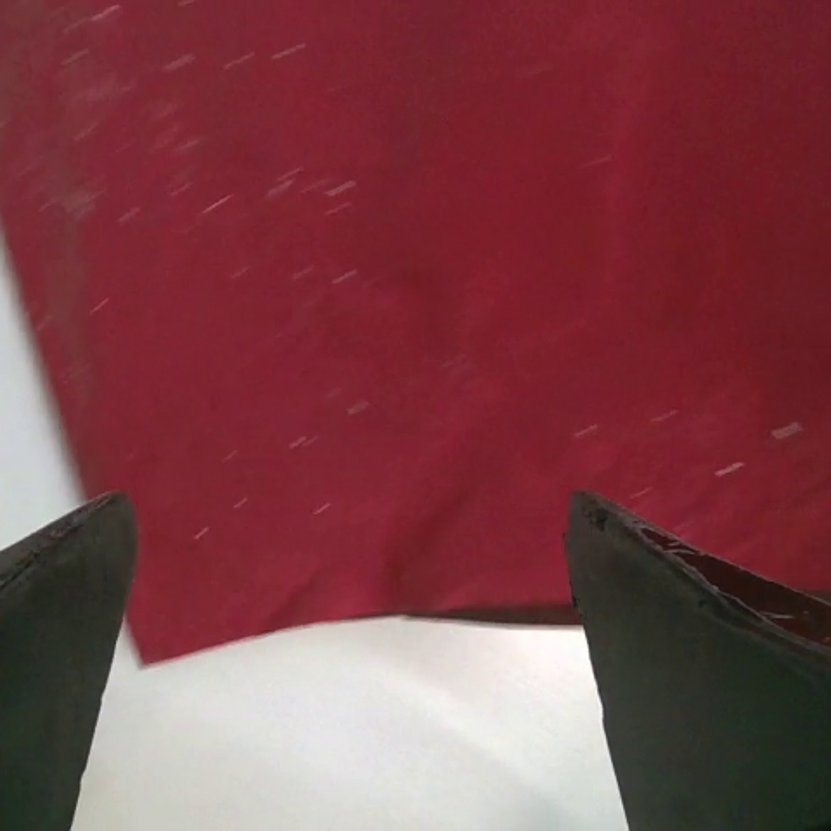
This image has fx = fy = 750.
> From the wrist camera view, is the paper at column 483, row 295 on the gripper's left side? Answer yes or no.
no
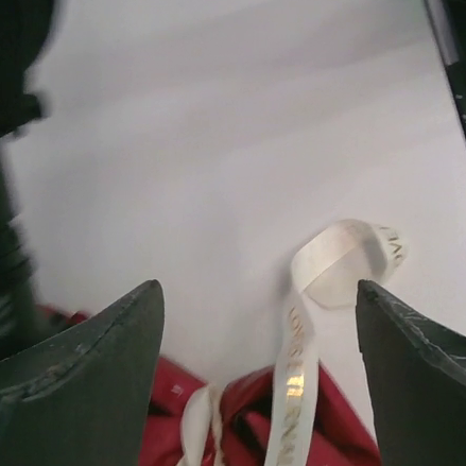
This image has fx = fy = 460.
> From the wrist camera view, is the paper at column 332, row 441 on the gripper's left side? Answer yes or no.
no
